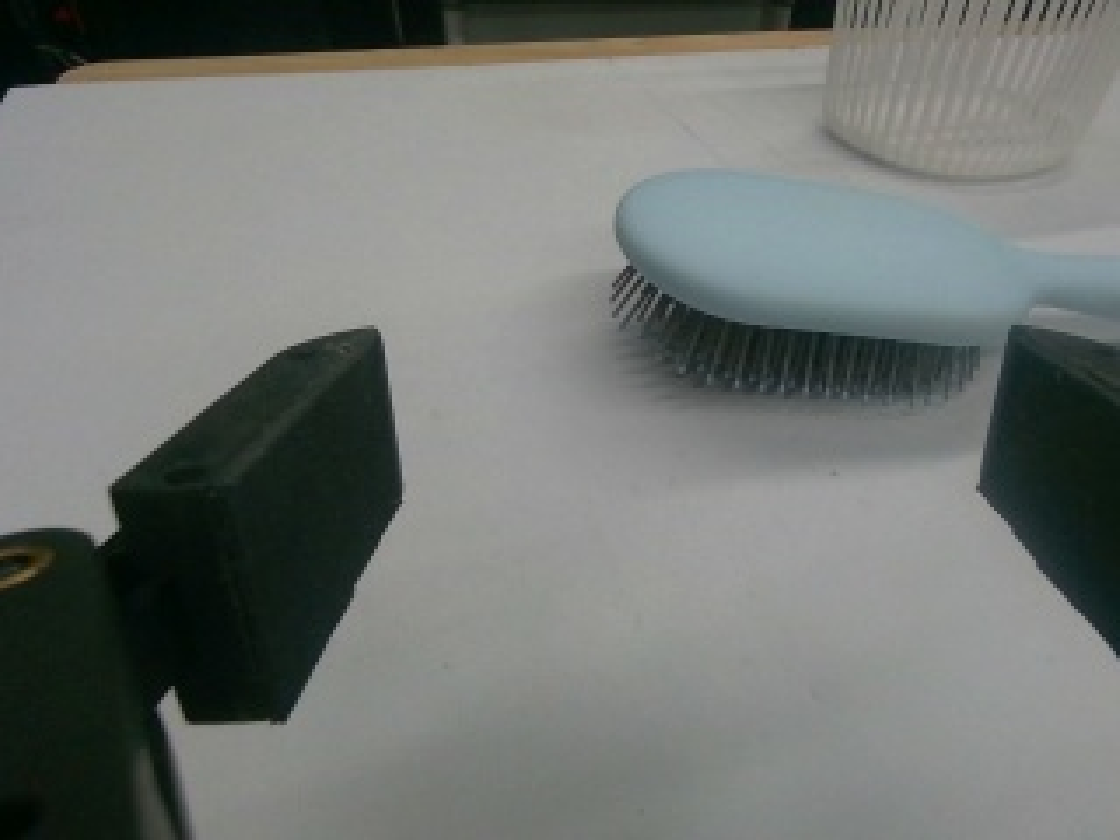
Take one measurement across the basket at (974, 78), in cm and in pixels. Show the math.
True size ≈ 12.0 cm
Edges: (827, 91), (1104, 91)
Size in pixels = 1104 − 827 = 277 px
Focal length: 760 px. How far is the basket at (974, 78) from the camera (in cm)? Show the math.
Depth = focal length × true size / size in pixels = 760 × 12.0 / 277 = 32.9 cm
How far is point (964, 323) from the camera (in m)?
0.199
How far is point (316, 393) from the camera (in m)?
0.081
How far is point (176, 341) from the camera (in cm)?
21.3
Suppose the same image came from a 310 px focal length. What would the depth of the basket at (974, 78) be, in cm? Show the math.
Depth = focal length × true size / size in pixels = 310 × 12.0 / 277 = 13.4 cm
